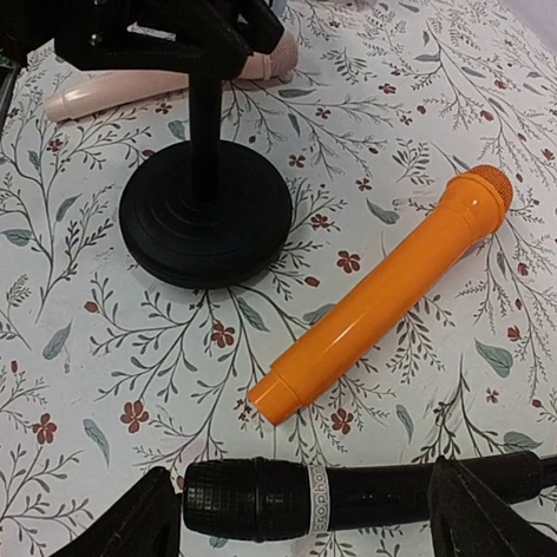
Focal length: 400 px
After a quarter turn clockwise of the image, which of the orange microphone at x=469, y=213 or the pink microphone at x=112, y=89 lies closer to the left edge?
the orange microphone

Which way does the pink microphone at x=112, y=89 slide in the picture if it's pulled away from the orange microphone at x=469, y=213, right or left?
left

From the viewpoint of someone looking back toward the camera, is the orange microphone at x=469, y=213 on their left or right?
left

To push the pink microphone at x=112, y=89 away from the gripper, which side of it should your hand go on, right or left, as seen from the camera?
right

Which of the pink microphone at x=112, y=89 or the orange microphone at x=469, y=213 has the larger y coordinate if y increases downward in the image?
the orange microphone

